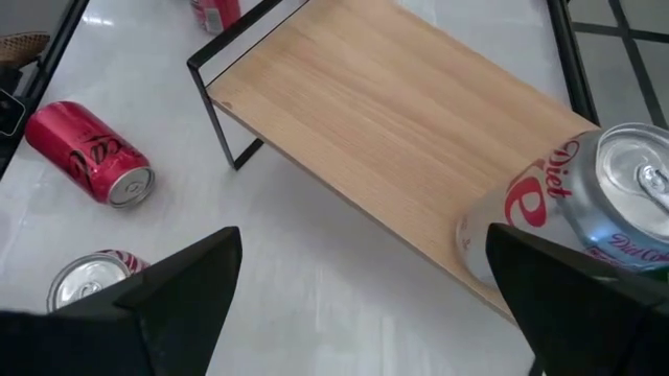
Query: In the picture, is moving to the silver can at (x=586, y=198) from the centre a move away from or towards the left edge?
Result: away from
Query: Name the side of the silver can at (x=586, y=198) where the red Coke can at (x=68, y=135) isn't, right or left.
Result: right
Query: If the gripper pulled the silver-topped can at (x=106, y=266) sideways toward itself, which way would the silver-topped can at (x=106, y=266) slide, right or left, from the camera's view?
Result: right
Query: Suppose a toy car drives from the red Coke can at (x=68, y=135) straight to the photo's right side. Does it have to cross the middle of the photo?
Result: yes
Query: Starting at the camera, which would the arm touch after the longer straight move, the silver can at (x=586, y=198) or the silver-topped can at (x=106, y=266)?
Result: the silver-topped can
